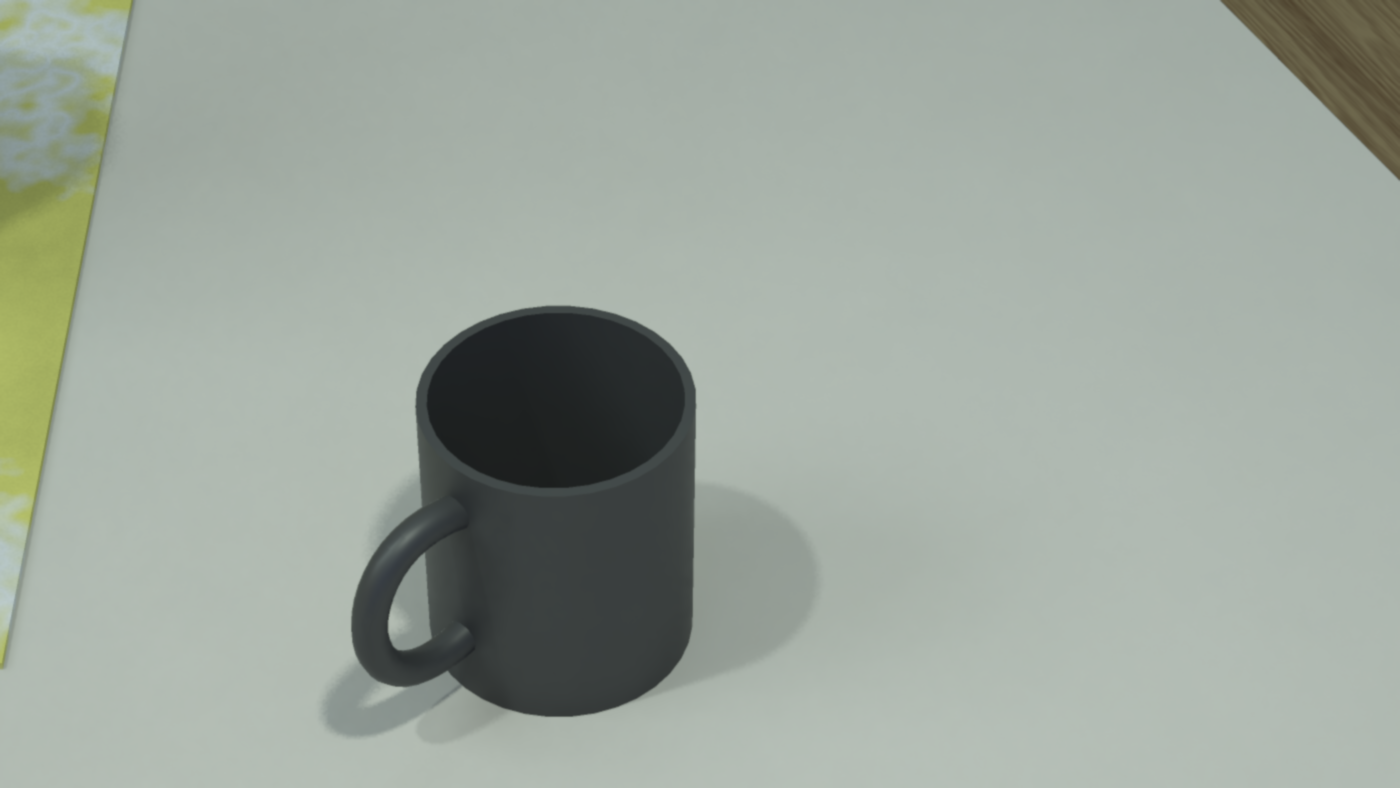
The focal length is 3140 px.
camera to the mug at (545, 557) distance pls
I need it in m.

0.824 m

How far away does pixel (805, 186) sit from the point where this was shot, in m?

1.039 m

Estimate the real-world distance between pixel (441, 464) and the mug at (545, 557). I need it in m.

0.037 m

Depth estimate for pixel (530, 104), please. I need it in m.

1.070 m

Give the depth of pixel (662, 483) relative to the camera. I need it in m.

0.824 m

Please tell me the depth of pixel (441, 464) as seen from the camera. I need it in m.

0.820 m

What depth would a depth sensor at the camera report for pixel (1308, 522), in m?

0.926 m

